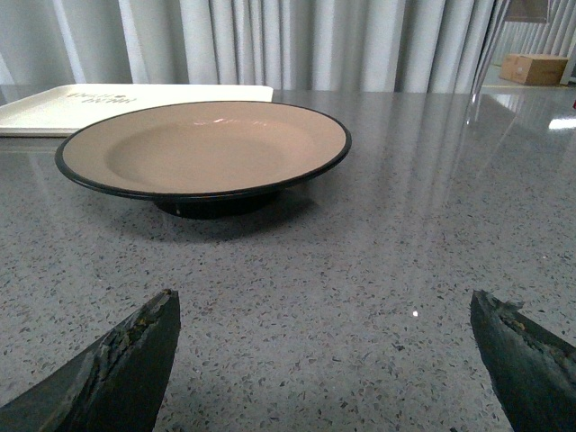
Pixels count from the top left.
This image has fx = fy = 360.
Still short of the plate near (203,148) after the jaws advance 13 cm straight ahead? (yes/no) Yes.
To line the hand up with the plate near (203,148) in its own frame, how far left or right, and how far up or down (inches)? Go 3.5 in to the left and 1.7 in down.
